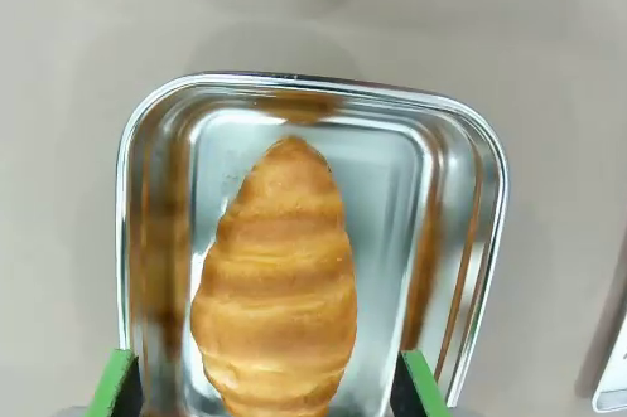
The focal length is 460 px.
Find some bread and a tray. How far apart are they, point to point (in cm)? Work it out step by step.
Bread: pixel (274, 305), depth ≈ 16.4 cm
Tray: pixel (418, 163), depth ≈ 18.2 cm
Offset in the image plane ≈ 8.0 cm
Depth offset = 18.2 − 16.4 = 1.8 cm
Distance = √(offset in the image plane² + depth offset²) = √(8.0² + 1.8²) = 8.2 cm
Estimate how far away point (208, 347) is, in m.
0.173
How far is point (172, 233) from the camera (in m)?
0.184
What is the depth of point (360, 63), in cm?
17.9
